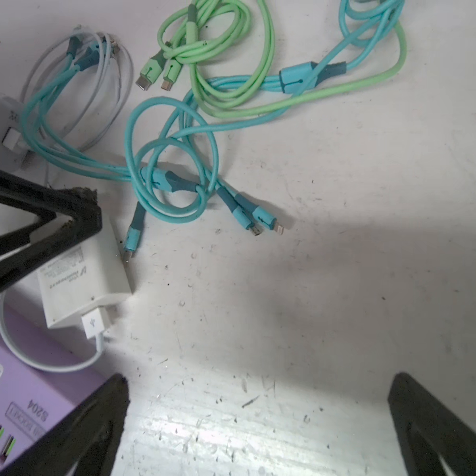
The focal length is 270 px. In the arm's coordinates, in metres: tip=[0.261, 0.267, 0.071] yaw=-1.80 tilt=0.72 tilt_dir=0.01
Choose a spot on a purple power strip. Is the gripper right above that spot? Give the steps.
Purple power strip: pixel (33, 397)
Where the gripper would land: (280, 353)
Error right in the picture ≈ -0.131 m
Error up in the picture ≈ -0.019 m
Picture right, in the arm's axes = (cos(yaw), sin(yaw)) = (cos(-1.80), sin(-1.80)) = (-0.227, -0.974)
Picture up, in the arm's axes = (-sin(yaw), cos(yaw)) = (0.974, -0.227)
Move = error right × picture right + error up × picture up = -0.131 × (-0.227, -0.974) + (-0.019) × (0.974, -0.227) = (0.011, 0.132) m
New position = tip + move = (0.261, 0.267) + (0.011, 0.132) = (0.272, 0.399) m
Length of the move = √(0.011² + 0.132²) = 0.132 m
Lined up (within 0.02 m)? 0.132 ≥ 0.02, so no
